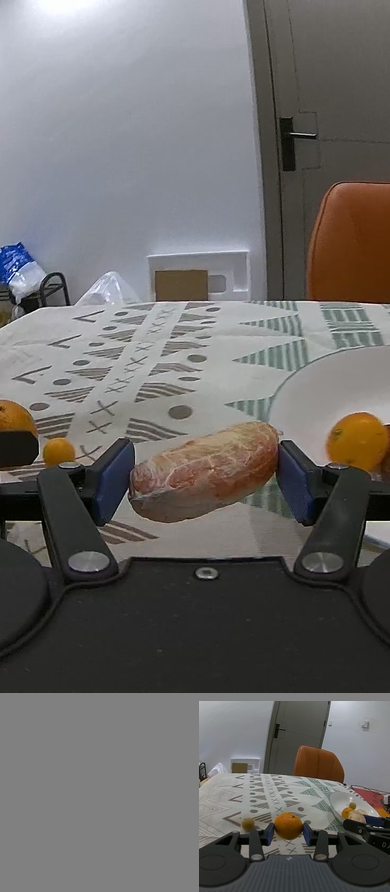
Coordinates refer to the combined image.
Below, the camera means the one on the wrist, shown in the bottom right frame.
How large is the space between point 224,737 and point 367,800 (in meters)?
1.791

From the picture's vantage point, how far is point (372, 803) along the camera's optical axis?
1.600 ft

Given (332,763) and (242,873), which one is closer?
(242,873)

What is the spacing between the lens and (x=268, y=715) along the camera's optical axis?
1221 mm

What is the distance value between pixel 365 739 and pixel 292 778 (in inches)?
39.04

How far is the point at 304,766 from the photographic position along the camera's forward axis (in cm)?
72.3

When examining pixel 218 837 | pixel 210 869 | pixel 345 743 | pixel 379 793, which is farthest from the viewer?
pixel 345 743

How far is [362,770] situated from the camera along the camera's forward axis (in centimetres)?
96.6

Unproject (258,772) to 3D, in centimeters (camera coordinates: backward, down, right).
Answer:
(-158.4, -36.8, -55.3)

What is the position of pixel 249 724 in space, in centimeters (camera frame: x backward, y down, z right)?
(-121.2, -102.9, -62.6)

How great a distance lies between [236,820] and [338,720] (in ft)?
5.620

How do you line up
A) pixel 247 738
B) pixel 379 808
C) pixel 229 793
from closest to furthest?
pixel 229 793
pixel 379 808
pixel 247 738

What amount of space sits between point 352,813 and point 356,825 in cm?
5.6

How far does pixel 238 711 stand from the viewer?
1.045m

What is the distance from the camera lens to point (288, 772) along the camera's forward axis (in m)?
1.761

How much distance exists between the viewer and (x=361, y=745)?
0.926m

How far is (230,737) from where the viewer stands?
1.215m

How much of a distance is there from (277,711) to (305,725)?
47.2cm

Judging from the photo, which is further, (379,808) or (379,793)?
(379,793)

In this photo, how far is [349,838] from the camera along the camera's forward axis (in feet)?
0.269

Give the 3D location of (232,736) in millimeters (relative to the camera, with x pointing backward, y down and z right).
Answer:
(-1224, -872, -874)

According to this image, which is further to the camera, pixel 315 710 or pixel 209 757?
pixel 315 710

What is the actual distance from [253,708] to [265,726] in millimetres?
354
